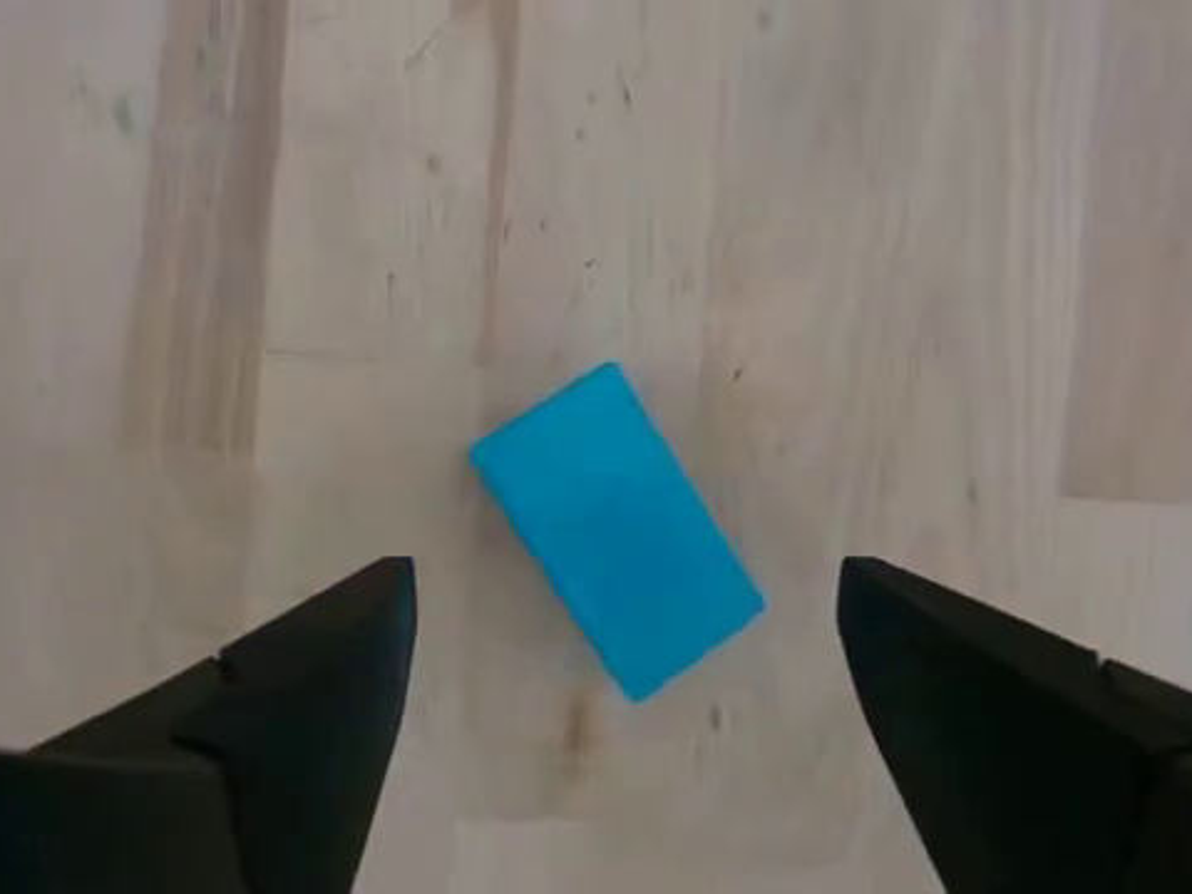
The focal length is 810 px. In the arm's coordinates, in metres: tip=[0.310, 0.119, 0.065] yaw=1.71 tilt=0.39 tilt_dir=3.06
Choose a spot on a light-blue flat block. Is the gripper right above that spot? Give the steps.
Light-blue flat block: pixel (617, 527)
Where the gripper would land: (581, 549)
Error right in the picture ≈ 0.007 m
Error up in the picture ≈ 0.005 m
Picture right, in the arm's axes = (cos(yaw), sin(yaw)) = (cos(1.71), sin(1.71)) = (-0.139, 0.990)
Picture up, in the arm's axes = (-sin(yaw), cos(yaw)) = (-0.990, -0.139)
Move = error right · picture right + error up · picture up = 0.007 · (-0.139, 0.990) + 0.005 · (-0.990, -0.139) = (-0.006, 0.006) m
New position = tip + move = (0.310, 0.119) + (-0.006, 0.006) = (0.304, 0.125) m
Distance to move = √((-0.006)² + 0.006²) = 0.008 m
Lined up (within 0.02 m)? 0.008 < 0.02, so yes
